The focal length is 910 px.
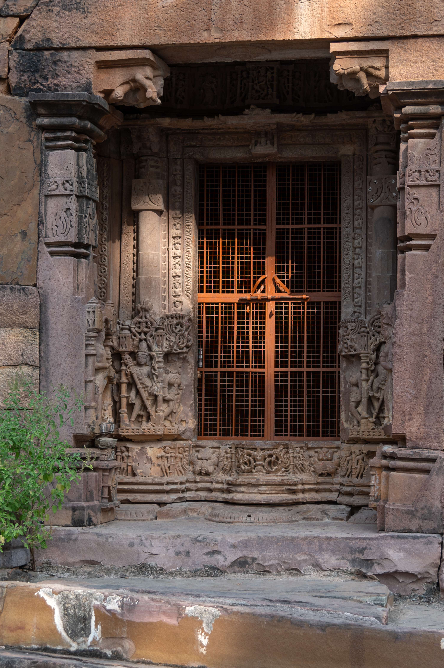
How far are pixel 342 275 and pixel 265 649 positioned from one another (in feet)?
12.5

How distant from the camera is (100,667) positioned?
179 inches

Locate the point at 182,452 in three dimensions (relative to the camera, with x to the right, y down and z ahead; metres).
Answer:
(-0.33, 1.00, 7.68)

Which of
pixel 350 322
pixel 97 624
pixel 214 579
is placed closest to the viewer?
pixel 97 624

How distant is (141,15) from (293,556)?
3941 mm

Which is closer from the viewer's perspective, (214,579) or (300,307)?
(214,579)

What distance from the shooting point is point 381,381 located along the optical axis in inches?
281

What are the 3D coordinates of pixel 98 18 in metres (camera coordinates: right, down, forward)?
(-0.89, -2.28, 6.52)

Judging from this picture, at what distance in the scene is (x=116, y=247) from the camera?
7.85 meters

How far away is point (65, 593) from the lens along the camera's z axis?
4891 mm

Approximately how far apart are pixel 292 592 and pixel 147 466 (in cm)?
239

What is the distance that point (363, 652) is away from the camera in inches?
172

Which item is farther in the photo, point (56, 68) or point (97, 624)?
point (56, 68)

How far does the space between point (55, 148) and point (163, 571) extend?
3.11 meters

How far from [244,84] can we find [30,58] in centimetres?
203

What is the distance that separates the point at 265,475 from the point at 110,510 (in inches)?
54.5

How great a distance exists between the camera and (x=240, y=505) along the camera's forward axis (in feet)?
24.5

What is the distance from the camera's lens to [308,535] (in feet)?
20.3

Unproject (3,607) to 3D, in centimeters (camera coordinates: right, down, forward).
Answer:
(-119, 148, 496)

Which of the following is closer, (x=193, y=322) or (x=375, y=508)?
(x=375, y=508)

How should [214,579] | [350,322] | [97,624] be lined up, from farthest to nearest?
[350,322], [214,579], [97,624]

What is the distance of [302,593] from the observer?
18.0ft

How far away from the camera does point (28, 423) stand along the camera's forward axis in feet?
21.2
